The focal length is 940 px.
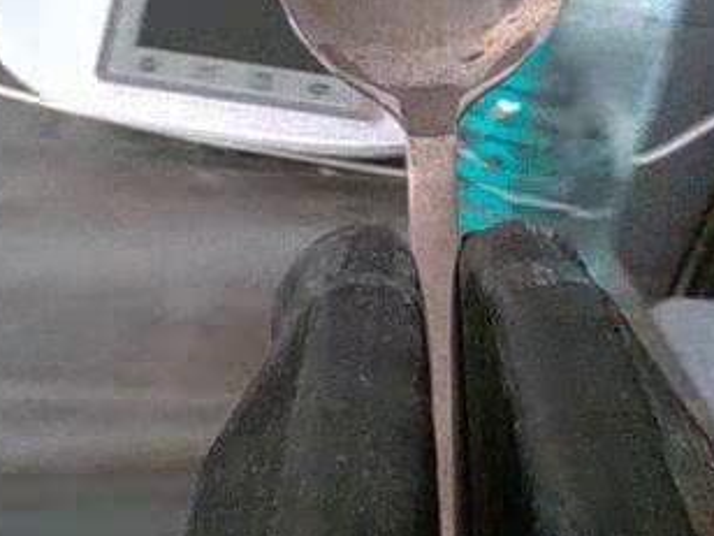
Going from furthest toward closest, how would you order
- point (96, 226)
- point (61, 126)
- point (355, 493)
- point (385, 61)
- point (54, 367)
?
point (61, 126), point (96, 226), point (54, 367), point (385, 61), point (355, 493)

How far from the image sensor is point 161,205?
1.232 ft

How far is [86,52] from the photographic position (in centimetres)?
39.4

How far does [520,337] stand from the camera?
73mm

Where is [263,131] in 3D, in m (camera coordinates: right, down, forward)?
(-0.040, -0.058, 0.390)

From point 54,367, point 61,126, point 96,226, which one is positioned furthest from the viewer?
point 61,126

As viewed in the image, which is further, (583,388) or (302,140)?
(302,140)

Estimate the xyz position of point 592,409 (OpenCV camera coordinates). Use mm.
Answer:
(16, 10, 66)

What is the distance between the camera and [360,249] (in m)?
0.088

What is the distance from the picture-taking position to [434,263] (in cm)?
10.6

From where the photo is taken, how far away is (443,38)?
0.386 ft

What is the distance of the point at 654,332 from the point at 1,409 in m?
0.229

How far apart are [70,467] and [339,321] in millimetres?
199

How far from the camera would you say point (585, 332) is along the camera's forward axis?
7.3 centimetres

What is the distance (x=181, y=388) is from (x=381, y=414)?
8.97 inches

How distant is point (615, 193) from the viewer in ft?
0.943

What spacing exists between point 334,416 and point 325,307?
0.013 metres

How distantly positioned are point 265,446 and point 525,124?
21.5cm

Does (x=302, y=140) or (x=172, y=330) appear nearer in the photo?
(x=172, y=330)

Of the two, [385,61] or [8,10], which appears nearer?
[385,61]

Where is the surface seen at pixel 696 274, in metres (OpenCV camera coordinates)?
(0.267, 0.004, 0.746)

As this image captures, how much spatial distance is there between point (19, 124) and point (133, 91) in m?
0.066

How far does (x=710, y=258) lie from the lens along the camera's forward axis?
73.5cm
